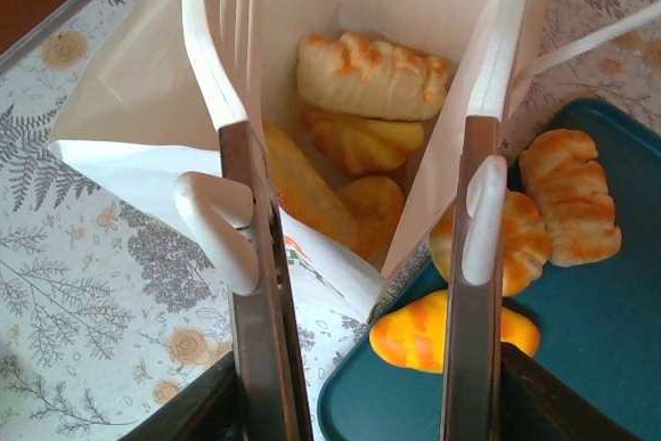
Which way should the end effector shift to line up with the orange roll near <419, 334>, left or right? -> right
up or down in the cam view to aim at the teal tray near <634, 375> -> down
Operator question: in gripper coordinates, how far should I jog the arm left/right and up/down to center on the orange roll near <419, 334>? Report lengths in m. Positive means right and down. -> [0.039, 0.148]
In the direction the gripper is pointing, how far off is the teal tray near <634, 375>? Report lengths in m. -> 0.181
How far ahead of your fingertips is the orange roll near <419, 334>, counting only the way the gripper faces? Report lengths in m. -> 0.178
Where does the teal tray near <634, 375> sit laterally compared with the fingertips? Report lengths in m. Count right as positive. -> 0.210
